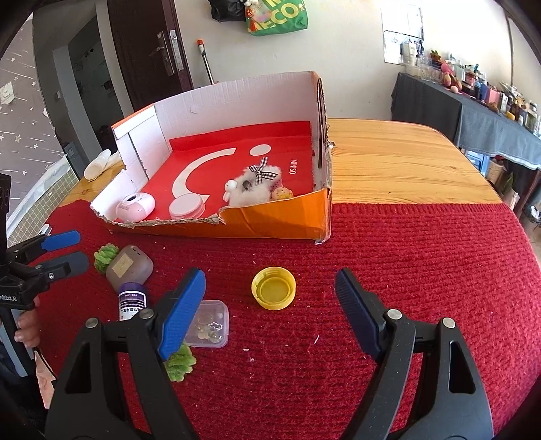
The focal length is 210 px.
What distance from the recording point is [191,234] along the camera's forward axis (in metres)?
0.185

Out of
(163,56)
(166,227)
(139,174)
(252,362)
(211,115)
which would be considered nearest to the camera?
(252,362)

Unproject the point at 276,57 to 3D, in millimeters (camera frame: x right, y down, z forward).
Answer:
(44, -944, 983)

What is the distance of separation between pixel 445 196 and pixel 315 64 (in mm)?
1187

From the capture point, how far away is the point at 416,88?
71.4 cm

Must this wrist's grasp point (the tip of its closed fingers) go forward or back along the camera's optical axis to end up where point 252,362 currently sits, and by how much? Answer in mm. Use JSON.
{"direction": "back", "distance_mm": 21}

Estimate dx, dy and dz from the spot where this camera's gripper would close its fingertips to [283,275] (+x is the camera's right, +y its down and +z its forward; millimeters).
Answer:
(9, 6, 15)

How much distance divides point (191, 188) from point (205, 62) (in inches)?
47.30

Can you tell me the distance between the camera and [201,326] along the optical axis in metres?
0.121

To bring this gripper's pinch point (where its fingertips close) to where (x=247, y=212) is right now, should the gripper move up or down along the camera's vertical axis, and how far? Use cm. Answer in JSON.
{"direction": "up", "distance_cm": 3.9}

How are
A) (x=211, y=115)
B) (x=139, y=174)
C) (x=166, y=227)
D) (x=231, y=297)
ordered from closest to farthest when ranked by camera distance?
(x=231, y=297) < (x=166, y=227) < (x=139, y=174) < (x=211, y=115)

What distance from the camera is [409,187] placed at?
0.207 meters

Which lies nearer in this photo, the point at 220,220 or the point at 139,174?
the point at 220,220

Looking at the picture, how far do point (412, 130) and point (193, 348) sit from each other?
481 millimetres

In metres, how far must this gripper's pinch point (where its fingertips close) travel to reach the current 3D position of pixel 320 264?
0.046

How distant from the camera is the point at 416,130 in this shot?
320 millimetres

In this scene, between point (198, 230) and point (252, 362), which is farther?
point (198, 230)

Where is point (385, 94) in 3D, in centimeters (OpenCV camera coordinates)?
(74.3, -77.4, 101.6)

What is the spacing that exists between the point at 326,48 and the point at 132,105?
1.440m

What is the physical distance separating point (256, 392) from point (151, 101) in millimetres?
1462

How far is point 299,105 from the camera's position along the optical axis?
0.891 feet

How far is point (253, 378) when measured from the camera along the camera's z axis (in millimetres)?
100

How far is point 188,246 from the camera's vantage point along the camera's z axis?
7.38 inches

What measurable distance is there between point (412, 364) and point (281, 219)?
13.8 cm

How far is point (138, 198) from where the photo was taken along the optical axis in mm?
207

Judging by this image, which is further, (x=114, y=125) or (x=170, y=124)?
(x=170, y=124)

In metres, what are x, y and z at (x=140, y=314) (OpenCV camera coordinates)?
(-0.052, 0.040, 0.066)
